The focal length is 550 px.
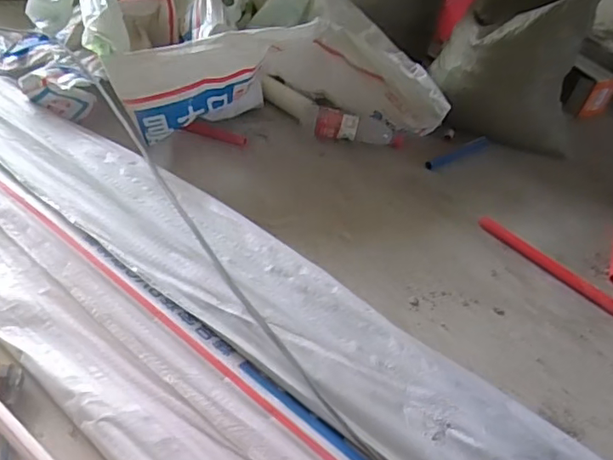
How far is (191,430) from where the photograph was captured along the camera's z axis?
63.6 cm

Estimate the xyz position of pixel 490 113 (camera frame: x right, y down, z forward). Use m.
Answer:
(0.392, -0.250, 1.205)

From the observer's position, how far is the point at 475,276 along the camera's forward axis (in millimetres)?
918

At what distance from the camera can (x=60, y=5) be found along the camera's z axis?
120.9 centimetres

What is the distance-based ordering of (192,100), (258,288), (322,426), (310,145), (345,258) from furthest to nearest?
(310,145), (192,100), (345,258), (258,288), (322,426)

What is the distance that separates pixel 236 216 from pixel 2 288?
0.363 meters

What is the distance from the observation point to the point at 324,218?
1.014m

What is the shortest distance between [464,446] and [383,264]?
369 millimetres

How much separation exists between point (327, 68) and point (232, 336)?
687 mm

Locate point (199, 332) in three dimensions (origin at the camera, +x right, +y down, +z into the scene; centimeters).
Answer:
(-14.6, 13.8, 72.8)

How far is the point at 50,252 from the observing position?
81.2 centimetres

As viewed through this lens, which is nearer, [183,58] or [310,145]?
[183,58]

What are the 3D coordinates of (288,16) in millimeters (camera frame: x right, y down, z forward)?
(-46, -528, 1365)

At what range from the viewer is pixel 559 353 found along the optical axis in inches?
32.10

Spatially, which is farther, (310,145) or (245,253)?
(310,145)

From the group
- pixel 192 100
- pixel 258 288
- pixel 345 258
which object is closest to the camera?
pixel 258 288

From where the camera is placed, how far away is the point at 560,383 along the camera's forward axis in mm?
780

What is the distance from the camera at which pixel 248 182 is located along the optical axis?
1.075 m

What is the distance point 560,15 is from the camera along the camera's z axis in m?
1.046

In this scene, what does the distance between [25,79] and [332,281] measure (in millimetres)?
753

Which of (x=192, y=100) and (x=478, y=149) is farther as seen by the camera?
(x=478, y=149)

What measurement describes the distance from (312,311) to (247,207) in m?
0.357

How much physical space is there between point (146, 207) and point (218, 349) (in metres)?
0.288
